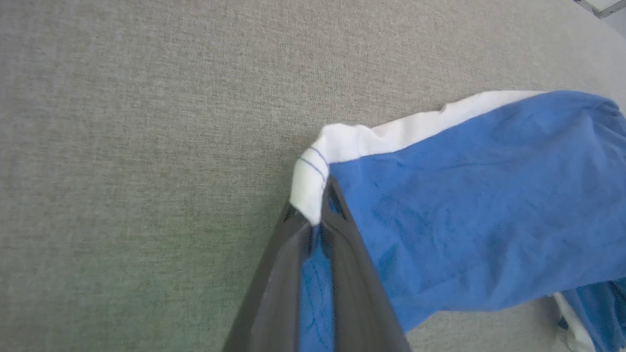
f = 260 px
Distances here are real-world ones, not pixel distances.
How far would I have to move to get from the spot at [465, 162] to the spot at [111, 120] in a straight line?
The distance is about 17.7 cm.

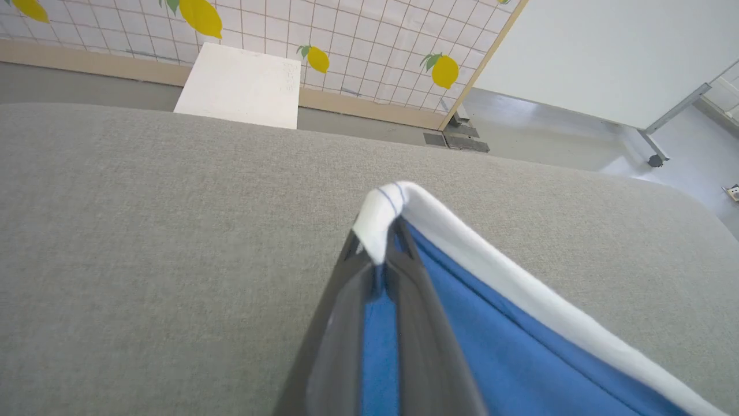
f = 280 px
How far would I have to move to get from the spot at [611, 294] to the spot at [115, 160] in a straight line?
The distance is about 44.3 cm.

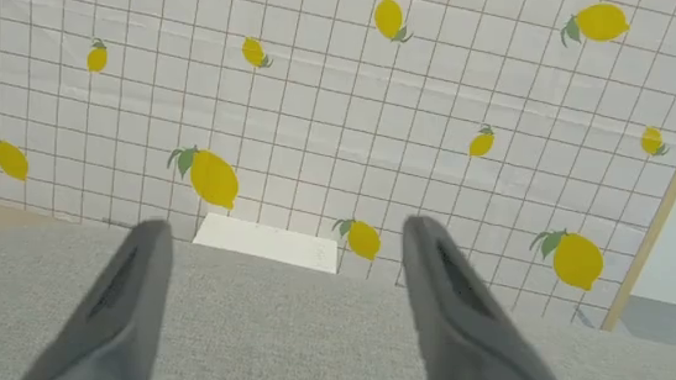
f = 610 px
How far would I have to move to get from the spot at [115, 105] to the spot at [634, 152] in a straight line?
The distance is about 76.7 cm.

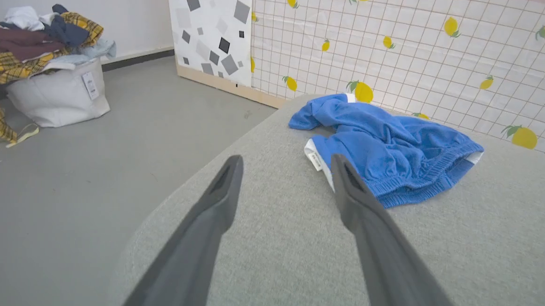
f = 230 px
How far would I have to move to get from the spot at [137, 24] to the spot at [198, 58] in a straight line?
The distance is about 61.0 cm.

